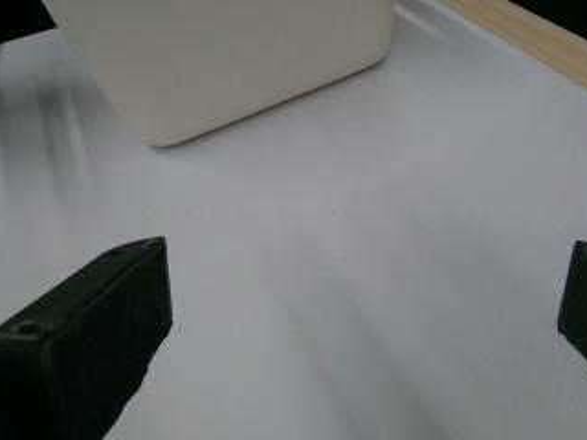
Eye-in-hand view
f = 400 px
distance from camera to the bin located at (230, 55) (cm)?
The bin located at (230, 55) sits about 28.9 centimetres away.
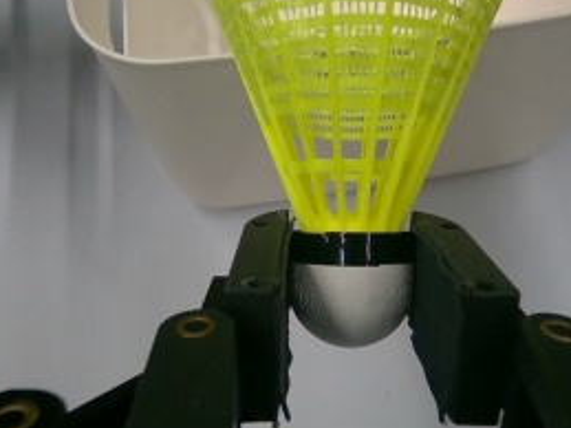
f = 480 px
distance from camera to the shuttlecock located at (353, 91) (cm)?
The shuttlecock located at (353, 91) sits about 7.3 centimetres away.
